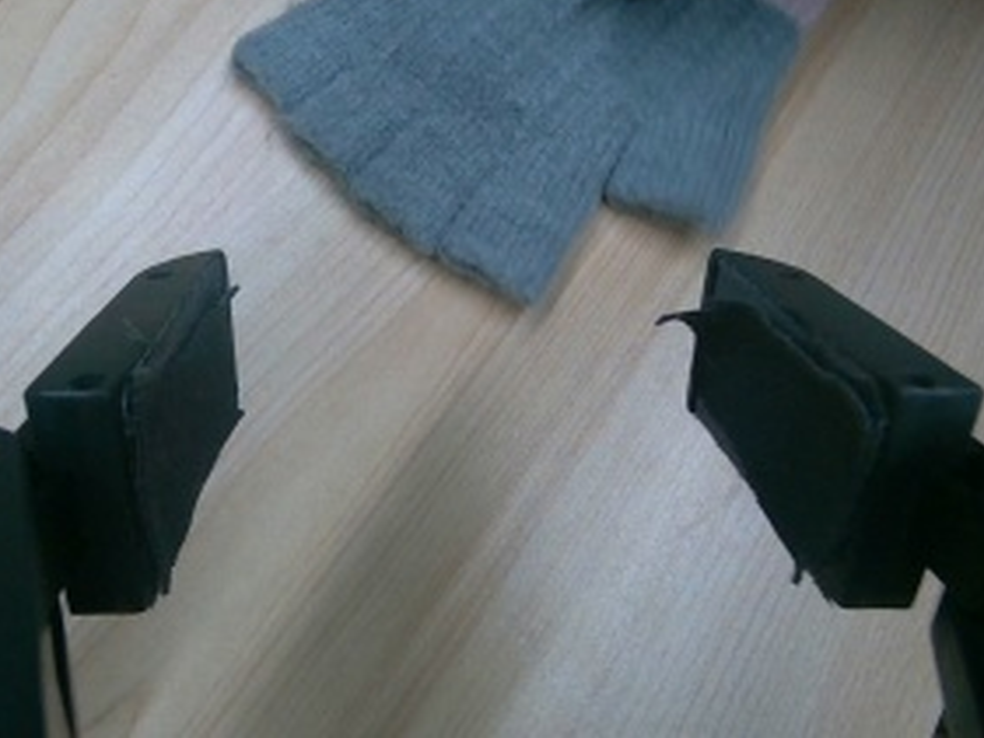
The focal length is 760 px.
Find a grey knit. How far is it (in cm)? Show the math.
Pixel: (502, 96)
Opposite edges: (291, 12), (744, 180)
Apparent size = √((744 − 291)² + (180 − 12)²) = 483 px
True size ≈ 11.5 cm
Distance = focal length × true size ÷ apparent size = 760 × 11.5 ÷ 483 = 18.1 cm
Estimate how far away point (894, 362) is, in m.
0.074
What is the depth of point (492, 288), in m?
0.169
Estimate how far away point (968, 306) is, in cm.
17.8
